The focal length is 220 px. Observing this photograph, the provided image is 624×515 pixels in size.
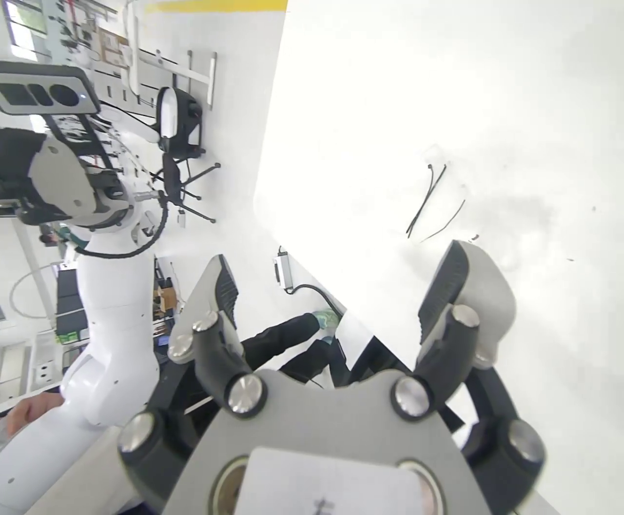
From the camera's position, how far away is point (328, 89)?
35.8cm

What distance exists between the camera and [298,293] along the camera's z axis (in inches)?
63.27

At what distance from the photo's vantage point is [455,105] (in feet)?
0.791

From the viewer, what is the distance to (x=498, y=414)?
66 mm

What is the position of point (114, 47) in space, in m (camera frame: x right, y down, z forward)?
(-1.822, -1.632, 1.816)

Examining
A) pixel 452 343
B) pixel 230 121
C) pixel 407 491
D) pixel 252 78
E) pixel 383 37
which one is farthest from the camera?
pixel 230 121

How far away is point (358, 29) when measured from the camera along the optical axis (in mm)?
312

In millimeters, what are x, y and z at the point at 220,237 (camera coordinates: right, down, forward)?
(-1256, -37, 2464)

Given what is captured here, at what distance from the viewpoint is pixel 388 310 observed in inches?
12.78

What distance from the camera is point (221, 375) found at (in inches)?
2.57

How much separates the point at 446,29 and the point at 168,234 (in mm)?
4653

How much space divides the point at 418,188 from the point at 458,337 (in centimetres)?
24.2

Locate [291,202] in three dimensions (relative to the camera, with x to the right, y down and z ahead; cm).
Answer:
(-8.1, -8.1, 45.1)

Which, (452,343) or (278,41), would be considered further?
(278,41)

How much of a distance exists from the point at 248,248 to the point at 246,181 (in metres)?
0.616

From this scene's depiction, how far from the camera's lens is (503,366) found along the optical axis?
0.236 meters

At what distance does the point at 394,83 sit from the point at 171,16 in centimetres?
400.2

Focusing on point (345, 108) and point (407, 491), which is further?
point (345, 108)

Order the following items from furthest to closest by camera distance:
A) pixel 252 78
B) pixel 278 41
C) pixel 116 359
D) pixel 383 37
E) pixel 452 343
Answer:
1. pixel 252 78
2. pixel 278 41
3. pixel 116 359
4. pixel 383 37
5. pixel 452 343

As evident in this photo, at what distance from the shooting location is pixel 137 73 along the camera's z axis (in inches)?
72.24

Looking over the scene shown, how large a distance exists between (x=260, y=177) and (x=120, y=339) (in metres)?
0.395

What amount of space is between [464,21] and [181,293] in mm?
4648

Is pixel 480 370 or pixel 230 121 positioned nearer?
pixel 480 370
